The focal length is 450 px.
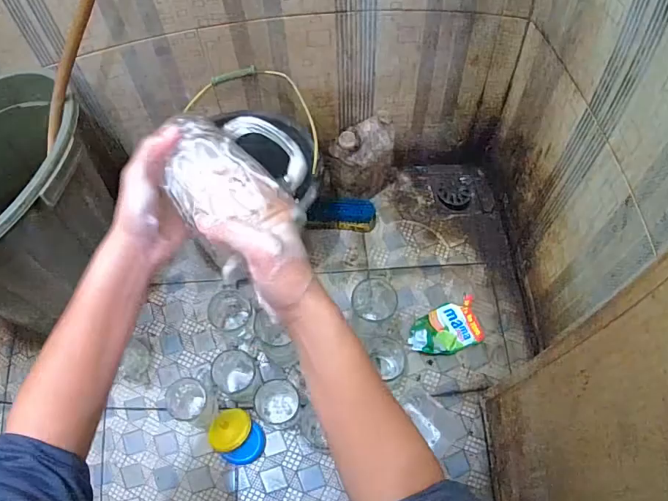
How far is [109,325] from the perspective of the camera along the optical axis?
1.053 ft

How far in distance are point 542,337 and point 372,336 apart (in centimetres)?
32.5

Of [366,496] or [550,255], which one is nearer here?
[366,496]

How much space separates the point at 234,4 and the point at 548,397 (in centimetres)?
69.3

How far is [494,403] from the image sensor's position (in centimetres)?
64.8

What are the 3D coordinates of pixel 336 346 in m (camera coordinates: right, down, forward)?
(0.003, 0.067, 0.311)

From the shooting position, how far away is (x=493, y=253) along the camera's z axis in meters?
0.894

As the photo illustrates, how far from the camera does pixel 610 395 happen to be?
0.359 meters

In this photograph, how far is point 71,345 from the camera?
303mm

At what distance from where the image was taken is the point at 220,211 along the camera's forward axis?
0.313m

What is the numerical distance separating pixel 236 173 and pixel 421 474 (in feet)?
0.905

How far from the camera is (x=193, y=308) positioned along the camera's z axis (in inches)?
32.34

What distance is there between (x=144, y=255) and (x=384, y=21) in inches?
21.95

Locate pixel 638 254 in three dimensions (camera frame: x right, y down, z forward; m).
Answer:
(0.398, -0.005, 0.485)

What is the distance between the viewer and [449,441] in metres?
0.702

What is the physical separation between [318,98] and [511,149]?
0.399m

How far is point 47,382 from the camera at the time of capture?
294 millimetres

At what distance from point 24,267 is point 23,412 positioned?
0.342 m

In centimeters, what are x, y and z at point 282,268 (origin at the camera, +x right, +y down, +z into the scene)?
(-3.3, 1.2, 29.2)
